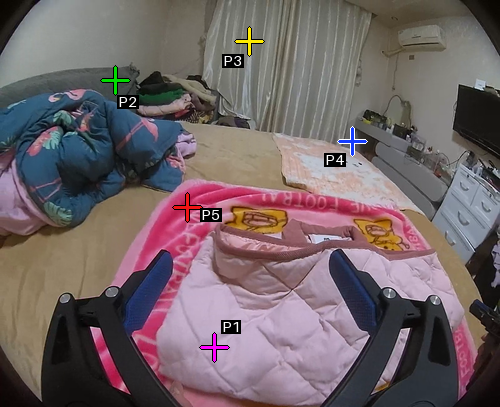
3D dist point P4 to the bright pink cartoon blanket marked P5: 282.2 cm
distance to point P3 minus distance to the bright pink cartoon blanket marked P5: 134.6 cm
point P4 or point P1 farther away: point P4
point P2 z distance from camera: 113.6 cm
